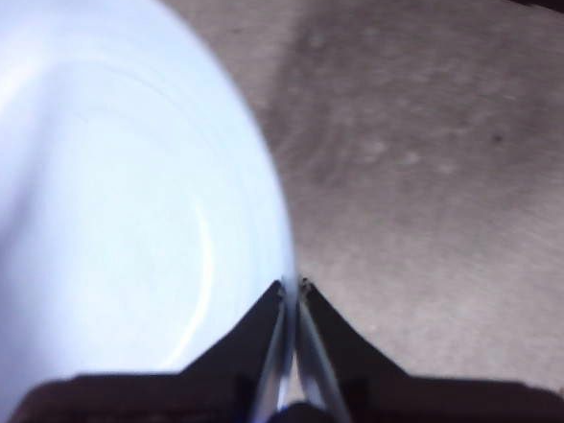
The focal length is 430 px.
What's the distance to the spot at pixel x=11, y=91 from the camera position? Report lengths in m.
0.176
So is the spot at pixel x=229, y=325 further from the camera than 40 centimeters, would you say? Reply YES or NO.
NO.
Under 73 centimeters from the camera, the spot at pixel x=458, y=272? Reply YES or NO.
YES.
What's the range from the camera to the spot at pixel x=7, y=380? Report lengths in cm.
18.9
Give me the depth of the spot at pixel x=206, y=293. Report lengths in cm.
17.1
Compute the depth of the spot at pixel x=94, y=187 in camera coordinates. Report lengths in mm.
175
